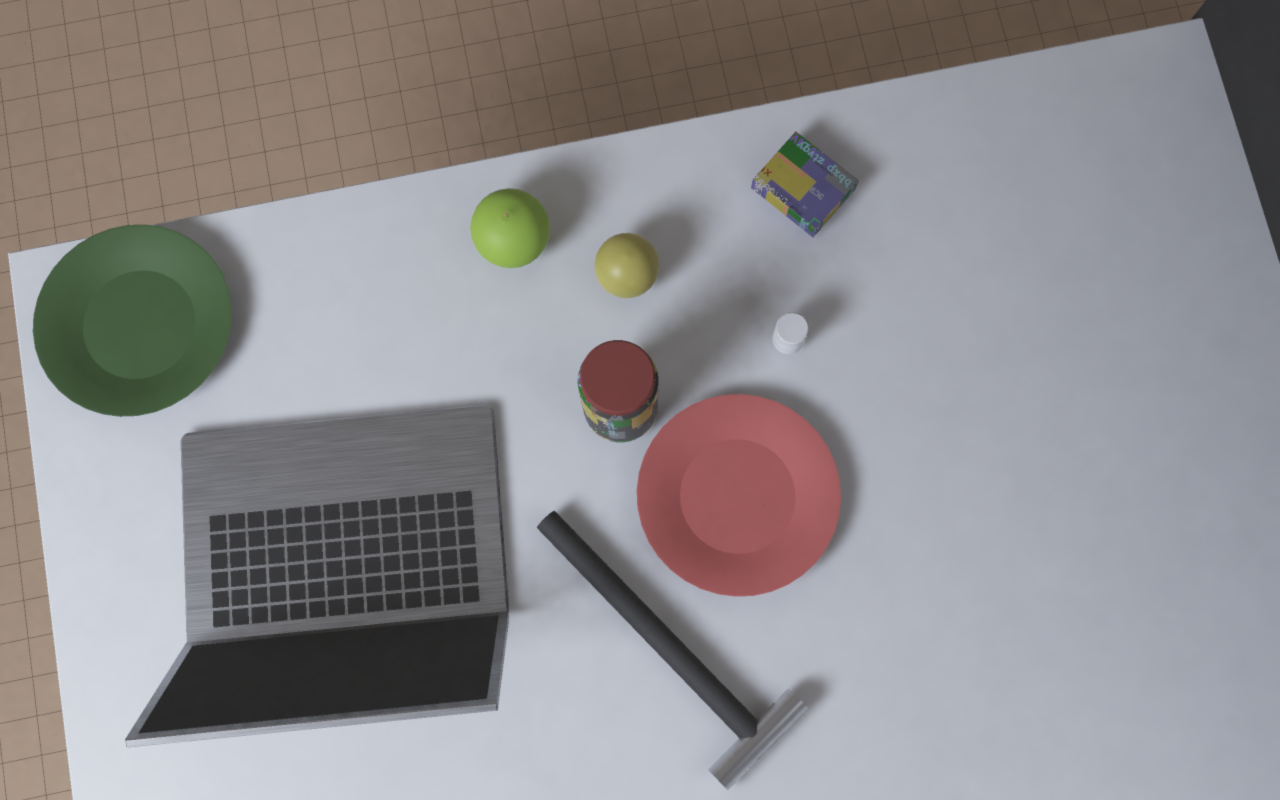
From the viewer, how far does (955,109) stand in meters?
1.532

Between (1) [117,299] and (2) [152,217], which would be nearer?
(1) [117,299]

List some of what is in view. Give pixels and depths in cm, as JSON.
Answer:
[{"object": "cylinder", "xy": [790, 333], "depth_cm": 143.5}, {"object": "laptop", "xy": [337, 576], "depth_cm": 141.9}]

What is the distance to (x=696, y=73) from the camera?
2290 mm

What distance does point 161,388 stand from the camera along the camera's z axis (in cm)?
146.2

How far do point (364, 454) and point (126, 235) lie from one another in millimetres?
344

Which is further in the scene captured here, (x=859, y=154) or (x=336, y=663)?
(x=859, y=154)

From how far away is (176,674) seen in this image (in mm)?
1337

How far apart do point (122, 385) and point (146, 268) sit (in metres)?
0.127

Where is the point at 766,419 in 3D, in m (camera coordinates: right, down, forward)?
(0.128, 0.020, 1.449)

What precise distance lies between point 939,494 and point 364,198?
0.673 metres

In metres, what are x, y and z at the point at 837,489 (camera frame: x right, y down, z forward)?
(0.197, 0.089, 1.428)

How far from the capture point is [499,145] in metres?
2.267

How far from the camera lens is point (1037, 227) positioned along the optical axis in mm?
1503

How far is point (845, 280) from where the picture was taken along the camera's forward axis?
4.898 feet

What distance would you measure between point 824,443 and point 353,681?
1.681ft

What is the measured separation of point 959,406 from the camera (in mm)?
1464

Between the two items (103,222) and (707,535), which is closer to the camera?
(707,535)
